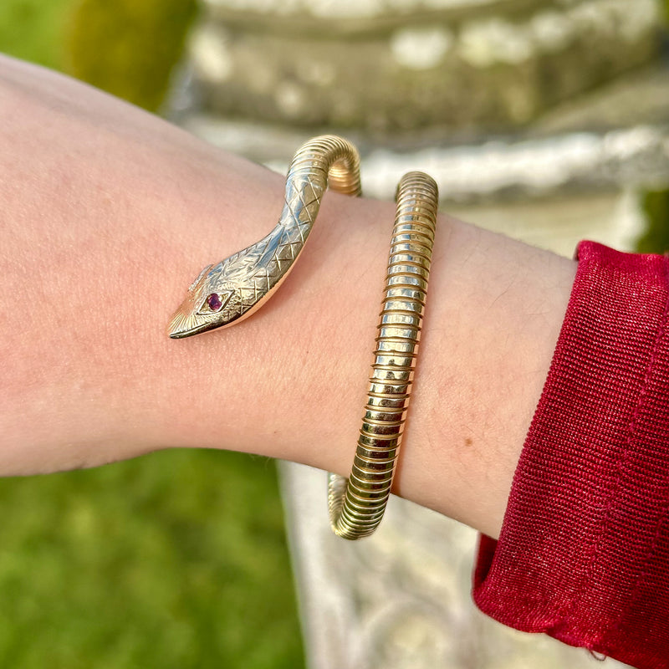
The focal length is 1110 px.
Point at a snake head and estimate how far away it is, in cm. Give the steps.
Position in the image: (206, 304)
Edges: (172, 338), (232, 282)
Size in the image = sqrt((232 - 172)^2 + (338 - 282)^2) = 82 px
Real size: about 1.4 cm
Depth = focal length * real size / size in the image = 1110 * 1.4 / 82 = 19.0 cm
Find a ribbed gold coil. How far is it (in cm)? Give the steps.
Position in the image: (390, 363)
Edges: (353, 538), (426, 175)
Size in the image = sqrt((426 - 353)^2 + (538 - 175)^2) = 370 px
Real size: about 6.4 cm
Depth = focal length * real size / size in the image = 1110 * 6.4 / 370 = 19.2 cm
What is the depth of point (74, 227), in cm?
19.8
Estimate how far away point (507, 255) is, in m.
0.201
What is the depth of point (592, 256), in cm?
18.8
